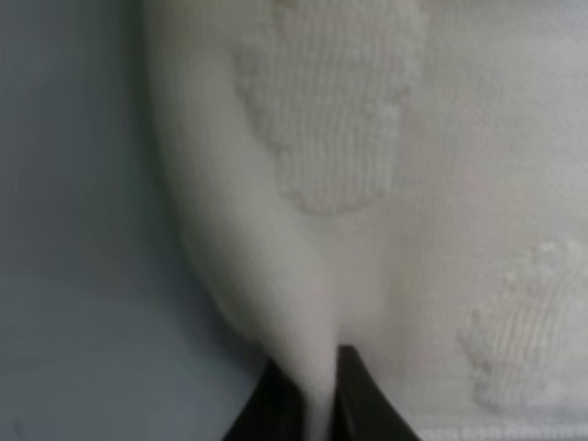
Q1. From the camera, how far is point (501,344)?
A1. About 111 mm.

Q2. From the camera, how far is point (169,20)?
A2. About 95 mm.

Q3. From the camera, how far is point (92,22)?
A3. About 98 mm.

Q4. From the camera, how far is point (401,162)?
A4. About 103 mm.

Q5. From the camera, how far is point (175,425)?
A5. About 129 mm.

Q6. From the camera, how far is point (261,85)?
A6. About 98 mm.

